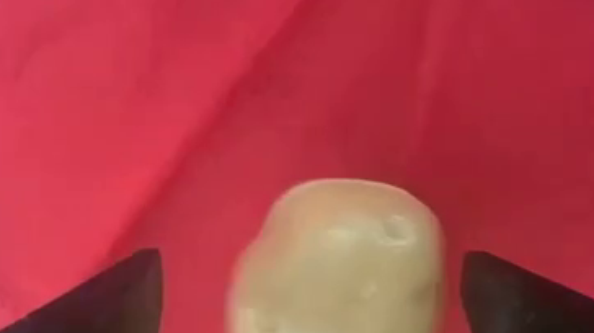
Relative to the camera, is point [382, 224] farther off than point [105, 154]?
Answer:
Nope.
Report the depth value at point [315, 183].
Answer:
0.114 meters.
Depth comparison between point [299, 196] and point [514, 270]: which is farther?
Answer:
Point [299, 196].
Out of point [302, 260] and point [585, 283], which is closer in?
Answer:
Point [302, 260].
